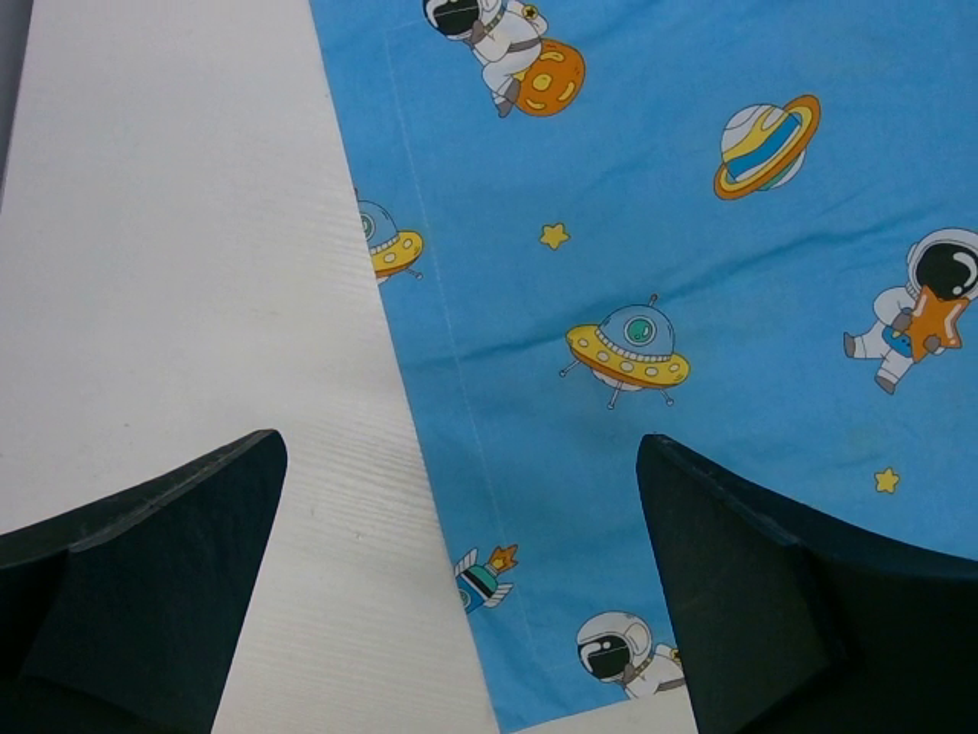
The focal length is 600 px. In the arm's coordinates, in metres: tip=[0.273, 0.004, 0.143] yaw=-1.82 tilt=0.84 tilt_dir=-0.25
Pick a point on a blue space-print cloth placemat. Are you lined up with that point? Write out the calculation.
Blue space-print cloth placemat: at (680, 214)
Where the gripper would land, going straight down: (470, 401)
Offset right in the image ≈ 0.095 m
Offset up in the image ≈ 0.085 m
Image right, in the arm's axes = (cos(yaw), sin(yaw)) = (cos(-1.82), sin(-1.82)) = (-0.247, -0.969)
Image up, in the arm's axes = (-sin(yaw), cos(yaw)) = (0.969, -0.247)
Move = offset right × image right + offset up × image up = 0.095 × (-0.247, -0.969) + 0.085 × (0.969, -0.247) = (0.059, -0.113) m
Goal = tip + move = (0.273, 0.004) + (0.059, -0.113) = (0.332, -0.109) m
Length of the move = √(0.059² + (-0.113)²) = 0.127 m
Lined up (within 0.02 m)? 0.127 ≥ 0.02, so no
